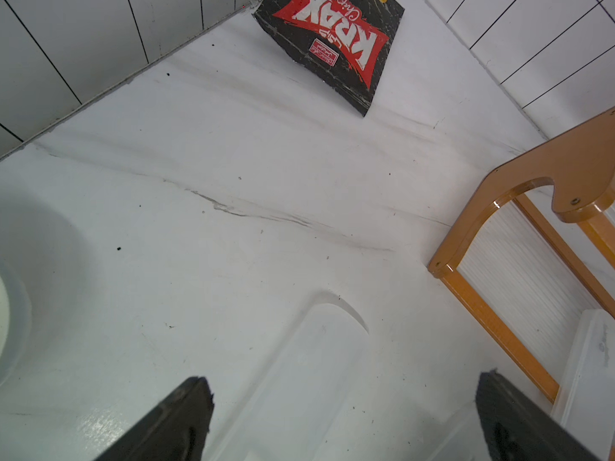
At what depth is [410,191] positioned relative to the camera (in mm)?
348

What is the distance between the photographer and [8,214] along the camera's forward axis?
241 mm

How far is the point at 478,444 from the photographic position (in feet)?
1.01

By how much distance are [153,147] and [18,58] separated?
4.12 inches

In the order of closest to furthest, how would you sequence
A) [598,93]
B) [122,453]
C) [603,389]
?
[122,453] → [603,389] → [598,93]

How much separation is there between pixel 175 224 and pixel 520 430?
27.0 centimetres

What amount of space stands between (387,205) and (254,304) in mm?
183

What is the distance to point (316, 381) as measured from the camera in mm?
276

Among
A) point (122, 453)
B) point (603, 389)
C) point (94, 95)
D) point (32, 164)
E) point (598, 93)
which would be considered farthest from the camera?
point (598, 93)

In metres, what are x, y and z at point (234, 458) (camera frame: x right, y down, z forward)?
(-0.060, 0.177, 0.247)

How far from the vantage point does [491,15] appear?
40.0 centimetres

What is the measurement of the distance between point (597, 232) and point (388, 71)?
0.29 metres

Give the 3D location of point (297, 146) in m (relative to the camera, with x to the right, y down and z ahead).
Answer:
(-0.009, -0.087, 0.317)

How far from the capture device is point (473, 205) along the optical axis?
0.35m

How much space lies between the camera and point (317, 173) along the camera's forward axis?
31.8cm

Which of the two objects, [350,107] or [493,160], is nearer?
[350,107]

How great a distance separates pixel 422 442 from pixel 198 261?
28.2cm

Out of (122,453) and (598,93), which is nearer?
(122,453)

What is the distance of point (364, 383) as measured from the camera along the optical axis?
287mm

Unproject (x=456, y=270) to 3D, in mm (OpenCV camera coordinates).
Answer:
(176, 44, 323)

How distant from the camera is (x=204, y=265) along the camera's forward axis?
0.27m

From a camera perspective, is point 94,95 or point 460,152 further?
point 460,152

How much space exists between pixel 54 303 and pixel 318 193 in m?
0.24
